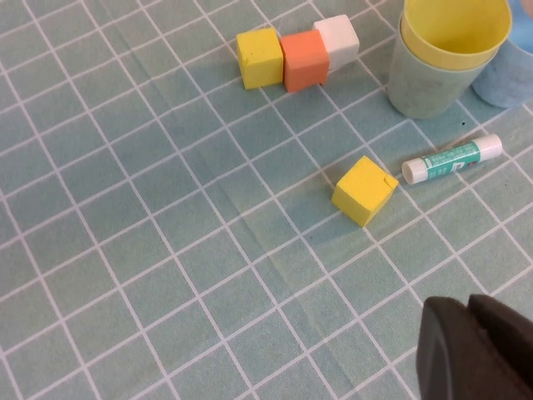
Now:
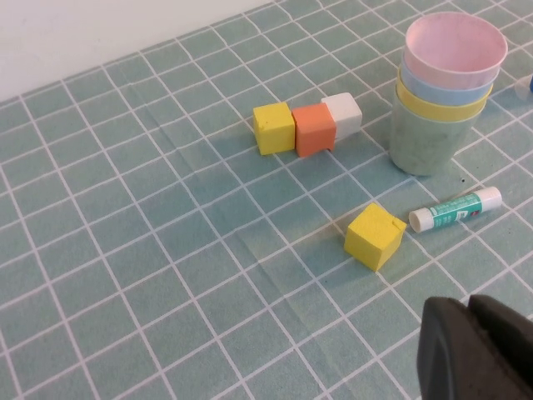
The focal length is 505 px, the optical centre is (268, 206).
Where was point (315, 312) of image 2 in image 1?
[298, 270]
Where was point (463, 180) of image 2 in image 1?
[463, 123]
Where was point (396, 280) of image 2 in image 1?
[383, 236]
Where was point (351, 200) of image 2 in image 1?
[342, 145]
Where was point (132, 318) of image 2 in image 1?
[111, 275]
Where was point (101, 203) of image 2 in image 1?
[70, 144]
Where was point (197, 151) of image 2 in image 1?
[174, 82]
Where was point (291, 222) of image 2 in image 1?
[277, 170]
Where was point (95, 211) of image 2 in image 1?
[64, 153]
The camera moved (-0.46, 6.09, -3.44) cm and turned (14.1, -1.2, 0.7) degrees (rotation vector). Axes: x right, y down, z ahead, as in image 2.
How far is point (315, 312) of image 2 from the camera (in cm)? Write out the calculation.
In image 1: (298, 270)
Lens distortion: small
Corrected for the turn = (298, 270) rotated by (-14.1, 1.2, -0.7) degrees = (313, 403)
Disparity in y = 403 - 312 = 91 px
Pixels from centre = 403 - 206 = 197 px
Depth = (focal length * move down - pixels from centre * move ahead) / disparity = (505 * 6.09 - 197 * (-3.44)) / 91 = (3075.45 - (-677.68)) / 91 = 3753.13 / 91 = 41.2 cm
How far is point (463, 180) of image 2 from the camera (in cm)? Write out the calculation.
In image 1: (463, 123)
Lens distortion: small
Corrected for the turn = (463, 123) rotated by (-14.1, 1.2, -0.7) degrees = (473, 246)
Disparity in y = 246 - 180 = 66 px
Pixels from centre = 246 - 206 = 40 px
Depth = (focal length * move down - pixels from centre * move ahead) / disparity = (505 * 6.09 - 40 * (-3.44)) / 66 = (3075.45 - (-137.6)) / 66 = 3213.05 / 66 = 48.7 cm
